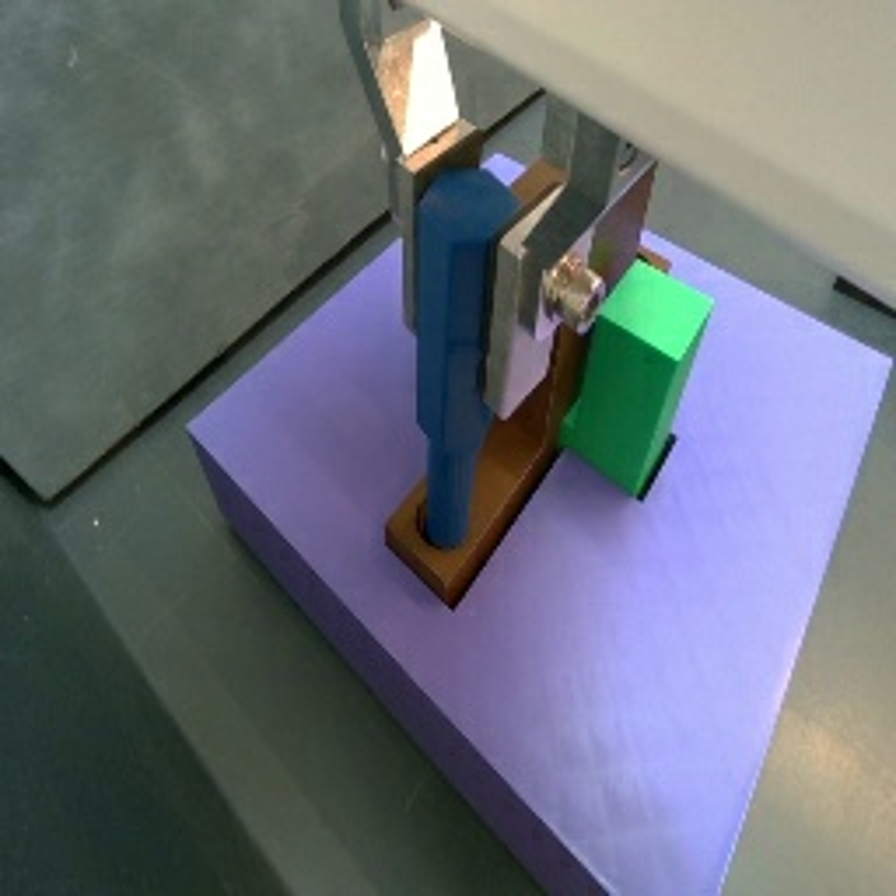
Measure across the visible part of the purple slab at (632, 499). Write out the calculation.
Real size ≈ 23.9 cm
Edges: (394, 709), (825, 330)
Size in pixels = √((825 - 394)² + (709 - 330)²) = 574 px
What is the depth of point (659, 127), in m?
0.066
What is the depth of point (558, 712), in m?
0.176
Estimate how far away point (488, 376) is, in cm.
13.3
